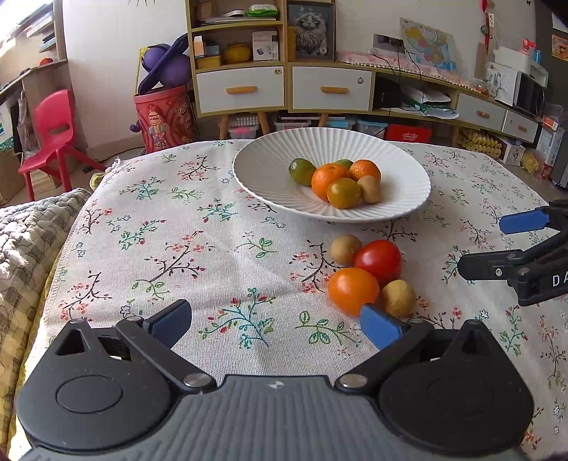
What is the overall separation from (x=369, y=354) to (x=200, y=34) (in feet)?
3.888

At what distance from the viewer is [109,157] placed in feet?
4.085

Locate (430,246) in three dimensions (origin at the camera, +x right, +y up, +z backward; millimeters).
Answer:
(148, -3, -223)

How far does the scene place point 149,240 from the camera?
23.0cm

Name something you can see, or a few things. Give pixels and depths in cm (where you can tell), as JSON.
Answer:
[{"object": "white ribbed bowl", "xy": [270, 167], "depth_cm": 29.0}, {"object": "orange tomato", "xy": [352, 289], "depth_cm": 16.6}, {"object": "red tomato", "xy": [378, 261], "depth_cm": 17.9}, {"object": "red chair", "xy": [53, 135]}, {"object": "quilted blanket", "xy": [25, 241]}, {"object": "red bin", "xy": [165, 117], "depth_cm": 97.4}]

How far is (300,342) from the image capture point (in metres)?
0.161

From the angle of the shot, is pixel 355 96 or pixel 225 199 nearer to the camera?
pixel 225 199

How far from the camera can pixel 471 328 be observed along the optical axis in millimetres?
73

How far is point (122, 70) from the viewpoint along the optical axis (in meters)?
0.978

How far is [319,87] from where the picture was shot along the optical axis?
3.179 feet

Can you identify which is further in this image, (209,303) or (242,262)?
(242,262)

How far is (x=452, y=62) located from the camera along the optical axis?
1.031 metres

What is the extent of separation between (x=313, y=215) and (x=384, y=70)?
1.141 m

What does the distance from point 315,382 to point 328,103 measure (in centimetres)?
117.7

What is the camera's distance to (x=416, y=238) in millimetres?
231

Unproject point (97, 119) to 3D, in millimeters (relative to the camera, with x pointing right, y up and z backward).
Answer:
(-1016, 701, -1126)

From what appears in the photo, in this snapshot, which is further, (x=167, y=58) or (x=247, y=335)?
(x=167, y=58)

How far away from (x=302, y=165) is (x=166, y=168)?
0.592ft
